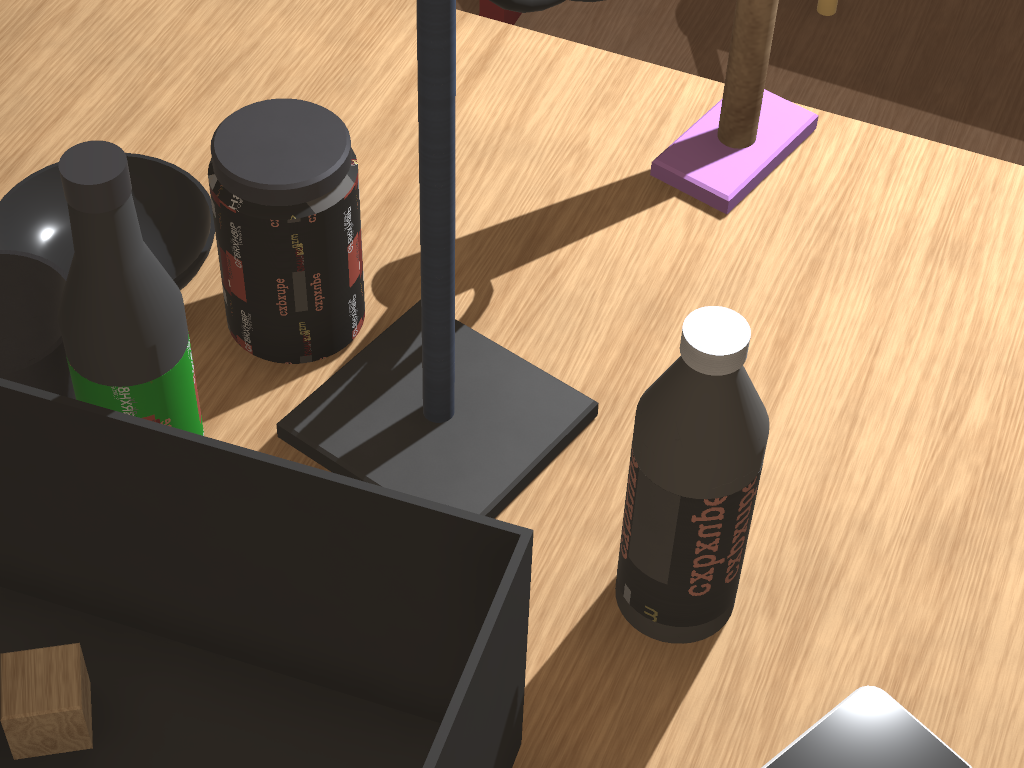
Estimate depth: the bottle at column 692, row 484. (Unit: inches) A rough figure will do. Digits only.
33
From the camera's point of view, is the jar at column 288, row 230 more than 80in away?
no
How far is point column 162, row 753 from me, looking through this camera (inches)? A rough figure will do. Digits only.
34
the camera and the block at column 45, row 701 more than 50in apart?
no
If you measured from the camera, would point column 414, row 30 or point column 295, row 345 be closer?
point column 295, row 345
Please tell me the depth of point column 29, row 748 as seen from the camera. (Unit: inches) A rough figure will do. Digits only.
34
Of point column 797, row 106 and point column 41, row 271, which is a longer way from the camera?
point column 797, row 106
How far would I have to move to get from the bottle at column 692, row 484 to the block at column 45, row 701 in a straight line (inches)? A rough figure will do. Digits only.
12
